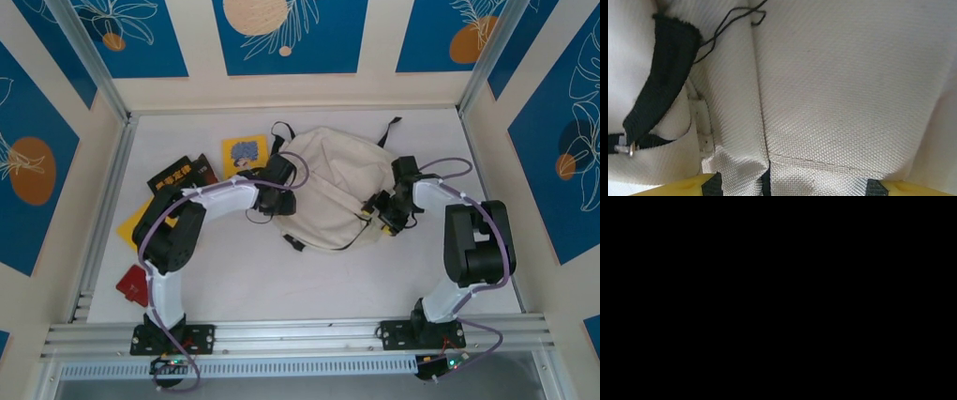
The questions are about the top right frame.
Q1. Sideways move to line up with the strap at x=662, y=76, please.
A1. Roughly 1.6 in to the left.

